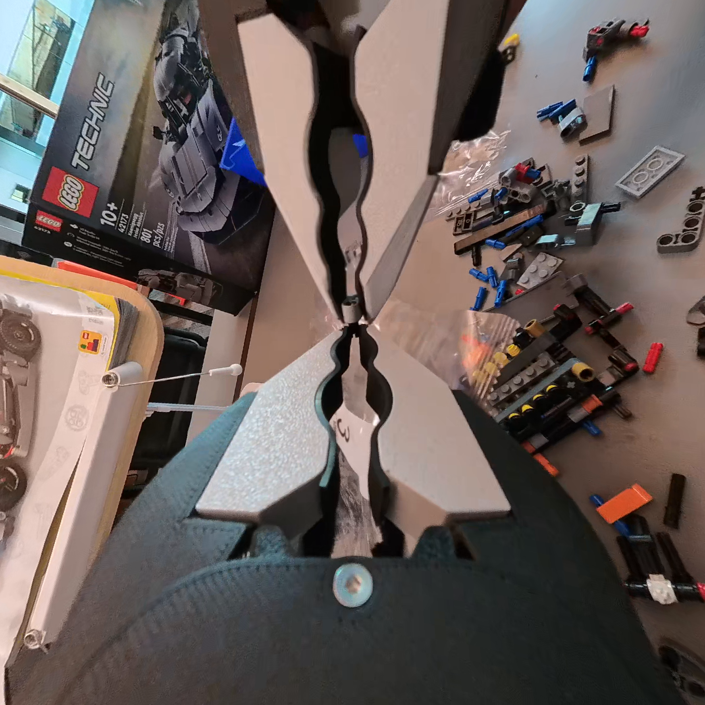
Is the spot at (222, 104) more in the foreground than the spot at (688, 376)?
No
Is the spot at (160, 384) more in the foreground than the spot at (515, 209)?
No
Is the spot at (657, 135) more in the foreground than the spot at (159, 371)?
Yes
